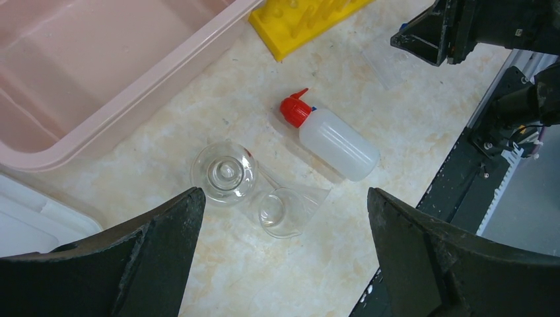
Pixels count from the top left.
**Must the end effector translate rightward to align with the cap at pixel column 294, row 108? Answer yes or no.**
Yes

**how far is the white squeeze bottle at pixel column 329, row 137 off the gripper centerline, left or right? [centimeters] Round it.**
Roughly 6cm to the right.

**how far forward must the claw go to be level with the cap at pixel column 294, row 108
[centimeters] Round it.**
Something like 21cm.

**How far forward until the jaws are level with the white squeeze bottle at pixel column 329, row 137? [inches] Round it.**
7in ahead.

